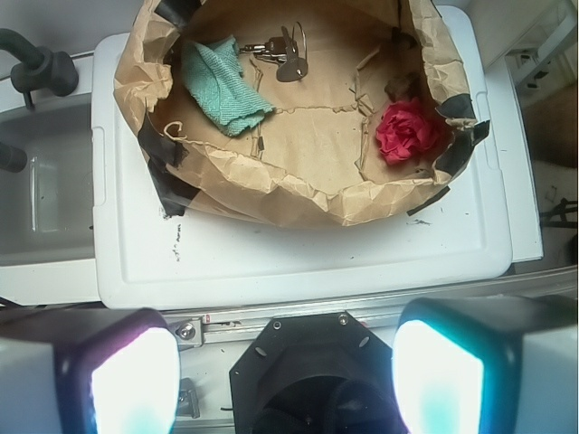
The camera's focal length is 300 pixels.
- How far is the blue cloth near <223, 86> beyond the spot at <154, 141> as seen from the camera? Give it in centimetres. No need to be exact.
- Around 9 centimetres.
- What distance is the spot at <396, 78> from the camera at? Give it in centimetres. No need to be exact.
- Around 30 centimetres.
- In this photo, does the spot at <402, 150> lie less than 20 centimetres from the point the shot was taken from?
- No.
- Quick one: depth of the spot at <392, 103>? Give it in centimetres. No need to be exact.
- Around 30 centimetres.
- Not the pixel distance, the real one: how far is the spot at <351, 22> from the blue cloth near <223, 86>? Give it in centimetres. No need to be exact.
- Around 15 centimetres.
